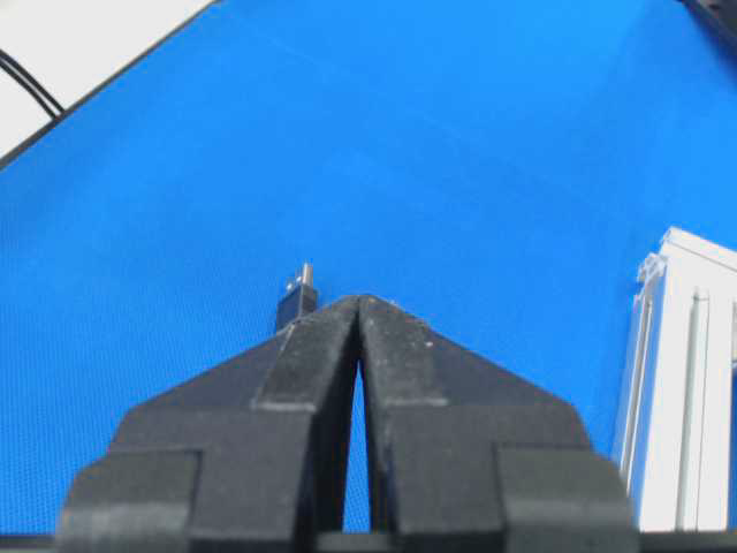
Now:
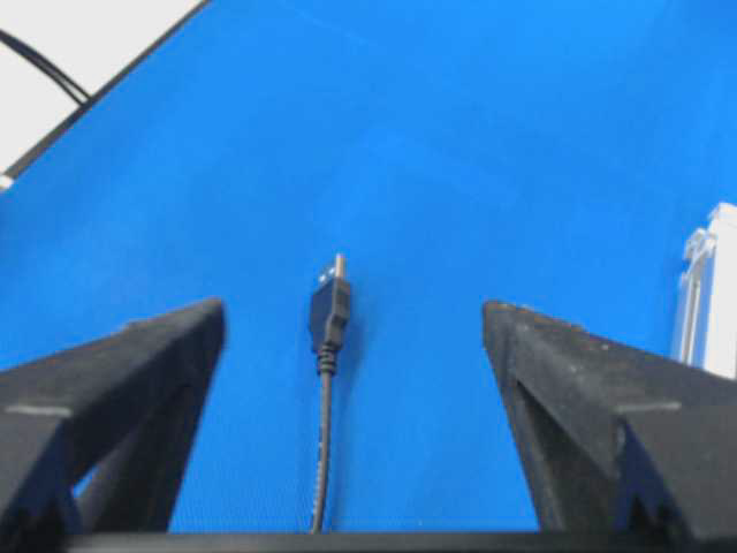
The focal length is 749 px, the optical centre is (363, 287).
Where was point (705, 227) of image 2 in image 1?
[656, 250]
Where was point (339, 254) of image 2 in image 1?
[306, 263]
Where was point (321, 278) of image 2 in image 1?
[288, 286]
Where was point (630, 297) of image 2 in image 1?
[586, 316]
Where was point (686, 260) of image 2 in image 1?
[640, 283]
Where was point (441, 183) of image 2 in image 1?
[406, 203]
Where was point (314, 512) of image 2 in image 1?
hidden
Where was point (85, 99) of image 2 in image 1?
[59, 112]
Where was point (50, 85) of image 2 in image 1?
[25, 95]
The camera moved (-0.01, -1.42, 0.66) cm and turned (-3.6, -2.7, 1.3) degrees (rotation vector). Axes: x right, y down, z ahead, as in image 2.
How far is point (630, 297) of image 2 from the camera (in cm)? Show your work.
Match in image 1: (586, 316)
Lens distortion: small
Without the rotation = (586, 316) rotated by (3.6, 2.7, -1.3) degrees = (625, 263)
Disparity in y = 263 - 297 = -34 px
Pixels from centre = 263 - 287 = -24 px
Depth = (focal length · move down - pixels from centre · move ahead) / disparity = (749 · (-1.42) - (-24) · 0.66) / (-34) = (-1063.58 - (-15.84)) / (-34) = -1047.74 / (-34) = 30.8 cm
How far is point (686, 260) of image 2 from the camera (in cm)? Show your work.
Match in image 1: (640, 283)
Lens distortion: small
Without the rotation = (640, 283) rotated by (3.6, 2.7, -1.3) degrees = (681, 228)
Disparity in y = 228 - 260 = -32 px
Pixels from centre = 228 - 287 = -59 px
Depth = (focal length · move down - pixels from centre · move ahead) / disparity = (749 · (-1.42) - (-59) · 0.66) / (-32) = (-1063.58 - (-38.94)) / (-32) = -1024.64 / (-32) = 32.0 cm
